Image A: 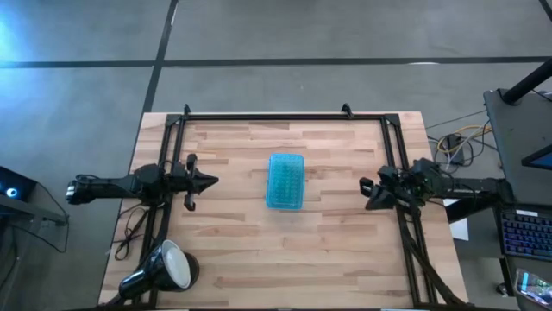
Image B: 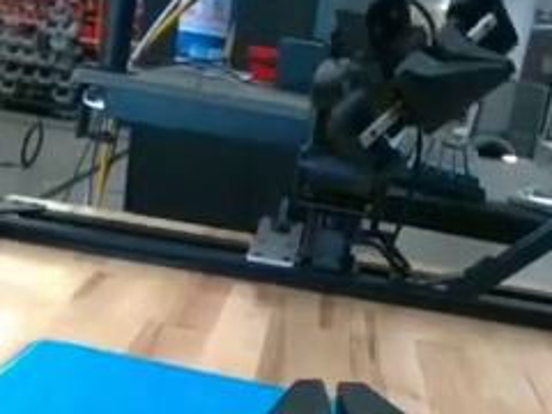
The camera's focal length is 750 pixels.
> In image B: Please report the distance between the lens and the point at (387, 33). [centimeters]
60.7
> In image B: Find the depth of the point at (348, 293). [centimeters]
66.7
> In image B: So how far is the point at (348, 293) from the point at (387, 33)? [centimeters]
22.4
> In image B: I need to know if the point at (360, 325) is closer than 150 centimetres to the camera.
yes
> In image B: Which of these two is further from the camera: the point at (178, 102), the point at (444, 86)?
point at (178, 102)
